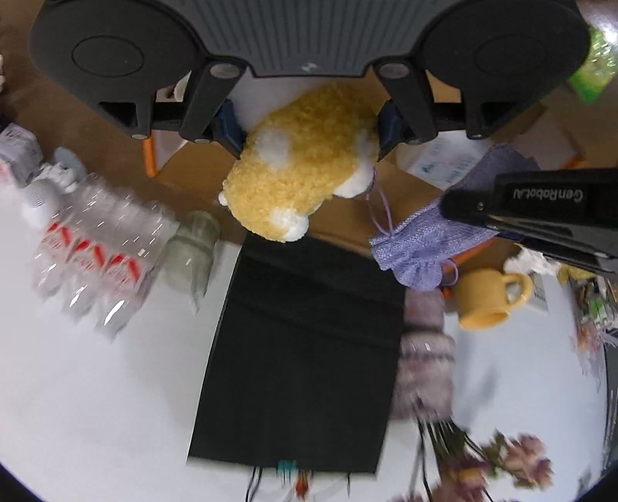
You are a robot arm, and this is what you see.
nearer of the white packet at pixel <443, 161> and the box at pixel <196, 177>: The white packet.
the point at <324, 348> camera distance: 33.4 cm.
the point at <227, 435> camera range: 23.4 cm.
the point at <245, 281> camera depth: 33.3 cm.
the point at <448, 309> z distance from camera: 53.5 cm.
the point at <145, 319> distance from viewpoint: 35.6 cm.
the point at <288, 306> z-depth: 34.2 cm.
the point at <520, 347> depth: 67.9 cm.
